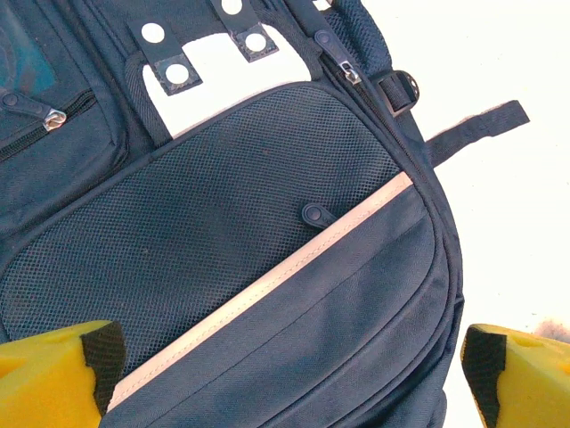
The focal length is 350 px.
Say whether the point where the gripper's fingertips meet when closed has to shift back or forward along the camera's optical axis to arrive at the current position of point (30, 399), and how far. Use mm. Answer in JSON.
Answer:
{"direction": "back", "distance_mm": 29}

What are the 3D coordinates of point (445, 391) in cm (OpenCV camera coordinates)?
(12.1, 13.4, 25.7)

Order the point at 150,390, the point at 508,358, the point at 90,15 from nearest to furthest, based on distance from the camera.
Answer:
the point at 508,358 → the point at 150,390 → the point at 90,15

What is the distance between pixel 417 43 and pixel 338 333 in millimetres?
285

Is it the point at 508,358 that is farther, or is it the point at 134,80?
the point at 134,80

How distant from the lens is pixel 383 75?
26.8 centimetres

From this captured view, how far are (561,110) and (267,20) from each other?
0.29m

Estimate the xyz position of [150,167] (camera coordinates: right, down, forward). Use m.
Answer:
(-0.078, -0.027, 0.200)

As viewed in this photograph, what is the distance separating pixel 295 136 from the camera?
21.5cm

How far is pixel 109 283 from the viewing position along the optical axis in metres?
0.18

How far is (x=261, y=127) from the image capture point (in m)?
0.21

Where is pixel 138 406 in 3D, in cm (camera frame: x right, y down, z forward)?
(-7.4, 9.7, 17.3)

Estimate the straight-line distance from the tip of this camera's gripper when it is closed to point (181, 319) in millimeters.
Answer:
106

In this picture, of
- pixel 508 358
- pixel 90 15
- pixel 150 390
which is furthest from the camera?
pixel 90 15

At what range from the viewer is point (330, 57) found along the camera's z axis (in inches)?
9.88

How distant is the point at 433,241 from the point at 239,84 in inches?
6.28

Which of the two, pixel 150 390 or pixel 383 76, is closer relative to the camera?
pixel 150 390

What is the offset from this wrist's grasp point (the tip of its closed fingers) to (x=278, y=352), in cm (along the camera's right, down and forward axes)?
(-0.5, 4.2, 9.6)

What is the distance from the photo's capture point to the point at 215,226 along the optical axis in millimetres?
195

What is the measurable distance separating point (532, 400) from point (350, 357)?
0.14 m

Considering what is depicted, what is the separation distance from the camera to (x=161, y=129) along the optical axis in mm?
213

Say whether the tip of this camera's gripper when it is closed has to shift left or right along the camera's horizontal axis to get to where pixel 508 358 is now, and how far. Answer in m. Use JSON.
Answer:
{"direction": "right", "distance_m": 0.047}

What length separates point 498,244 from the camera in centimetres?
28.9

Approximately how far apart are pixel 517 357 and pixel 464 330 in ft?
0.73

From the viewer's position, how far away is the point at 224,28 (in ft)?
0.80

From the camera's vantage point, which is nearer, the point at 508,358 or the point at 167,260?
the point at 508,358

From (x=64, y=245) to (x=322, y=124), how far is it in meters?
0.16
